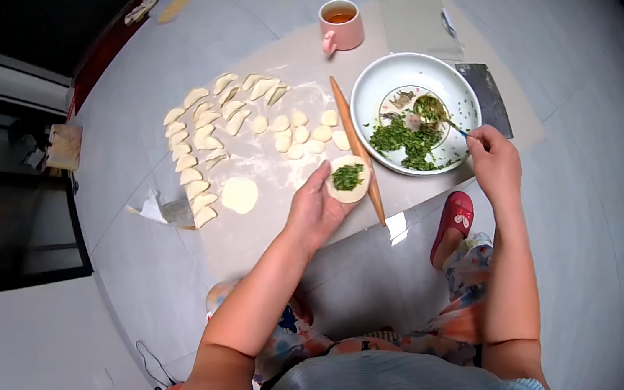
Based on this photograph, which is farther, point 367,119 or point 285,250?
point 367,119

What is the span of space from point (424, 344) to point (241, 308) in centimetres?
35.3

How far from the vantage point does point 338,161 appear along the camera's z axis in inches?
15.37

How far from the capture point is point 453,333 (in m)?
0.360

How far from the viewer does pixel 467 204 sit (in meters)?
0.697

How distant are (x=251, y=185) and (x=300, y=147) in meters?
0.129

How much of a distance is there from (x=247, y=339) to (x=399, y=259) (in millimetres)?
580

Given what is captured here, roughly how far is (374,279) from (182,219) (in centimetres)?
62.8

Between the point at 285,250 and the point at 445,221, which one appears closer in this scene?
the point at 285,250

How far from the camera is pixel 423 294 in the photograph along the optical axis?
2.351 ft

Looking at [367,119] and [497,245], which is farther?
[367,119]

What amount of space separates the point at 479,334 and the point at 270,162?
507 mm

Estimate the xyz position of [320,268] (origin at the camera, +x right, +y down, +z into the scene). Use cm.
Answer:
(2.7, 23.3, 80.4)

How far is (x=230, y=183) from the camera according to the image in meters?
0.541

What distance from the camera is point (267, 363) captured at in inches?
15.14

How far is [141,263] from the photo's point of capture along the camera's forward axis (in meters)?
0.986

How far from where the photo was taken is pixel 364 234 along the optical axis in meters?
0.798

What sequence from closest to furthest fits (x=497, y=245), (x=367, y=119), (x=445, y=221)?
(x=497, y=245) < (x=367, y=119) < (x=445, y=221)

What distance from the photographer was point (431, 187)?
1.455 ft

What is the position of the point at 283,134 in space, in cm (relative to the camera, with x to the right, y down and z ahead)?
(-5.8, -12.2, 51.6)

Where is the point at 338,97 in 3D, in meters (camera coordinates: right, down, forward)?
(0.052, -0.193, 0.487)

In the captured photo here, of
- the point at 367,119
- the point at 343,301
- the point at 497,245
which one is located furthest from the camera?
the point at 343,301

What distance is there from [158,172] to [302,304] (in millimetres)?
851
